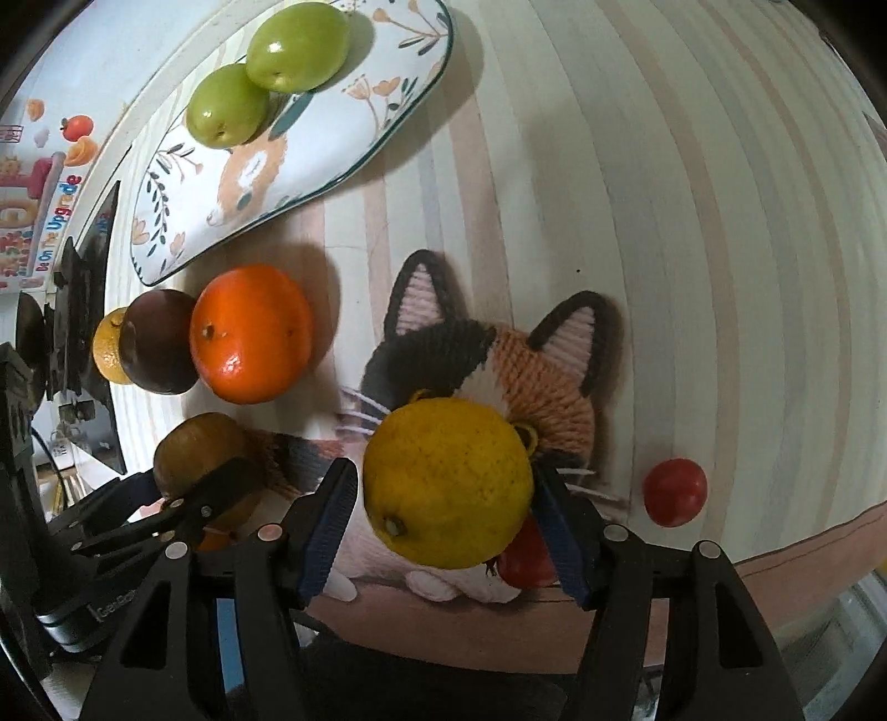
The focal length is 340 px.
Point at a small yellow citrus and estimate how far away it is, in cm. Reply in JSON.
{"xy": [448, 476], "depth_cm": 8.9}
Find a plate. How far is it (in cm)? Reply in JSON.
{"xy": [201, 196], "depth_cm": 16.9}
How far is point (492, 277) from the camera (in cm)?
12.6
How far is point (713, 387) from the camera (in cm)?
10.2
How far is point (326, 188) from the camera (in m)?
0.11
